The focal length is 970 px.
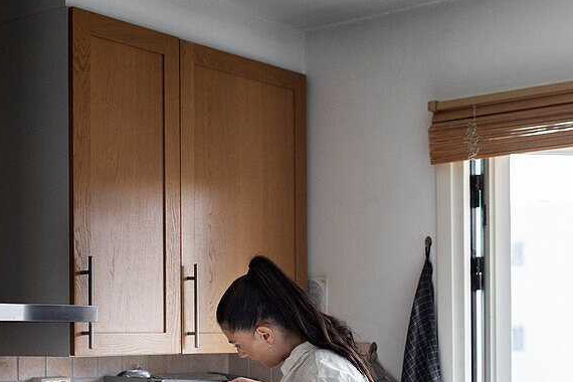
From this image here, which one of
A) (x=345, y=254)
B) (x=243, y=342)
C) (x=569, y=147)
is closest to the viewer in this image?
(x=243, y=342)

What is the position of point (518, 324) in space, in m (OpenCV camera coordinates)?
(0.77, 0.44, 3.13)

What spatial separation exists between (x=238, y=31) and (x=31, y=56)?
30.4 inches

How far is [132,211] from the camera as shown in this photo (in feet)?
9.76

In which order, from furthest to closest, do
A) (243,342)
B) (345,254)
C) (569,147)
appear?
(345,254) → (569,147) → (243,342)

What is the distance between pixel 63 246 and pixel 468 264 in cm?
129

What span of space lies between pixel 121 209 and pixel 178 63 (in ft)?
1.76

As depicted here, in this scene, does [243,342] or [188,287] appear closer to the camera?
[243,342]

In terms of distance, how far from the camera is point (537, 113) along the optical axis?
3.01m

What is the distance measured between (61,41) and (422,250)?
1332 mm

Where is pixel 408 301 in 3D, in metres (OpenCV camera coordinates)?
(0.42, 0.38, 3.30)

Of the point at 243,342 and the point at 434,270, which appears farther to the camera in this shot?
the point at 434,270

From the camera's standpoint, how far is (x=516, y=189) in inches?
125

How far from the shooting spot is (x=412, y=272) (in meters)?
3.30

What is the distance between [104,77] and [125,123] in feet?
0.48

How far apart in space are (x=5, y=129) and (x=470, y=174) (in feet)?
4.89

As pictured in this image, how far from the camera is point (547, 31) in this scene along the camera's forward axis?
3.07 meters

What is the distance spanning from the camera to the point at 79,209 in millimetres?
2826

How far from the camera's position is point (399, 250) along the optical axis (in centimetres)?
334

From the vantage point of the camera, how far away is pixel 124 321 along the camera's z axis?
291cm

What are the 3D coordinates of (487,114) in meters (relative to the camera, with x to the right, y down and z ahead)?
(0.65, -0.25, 3.13)

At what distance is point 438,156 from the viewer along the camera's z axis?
323 centimetres
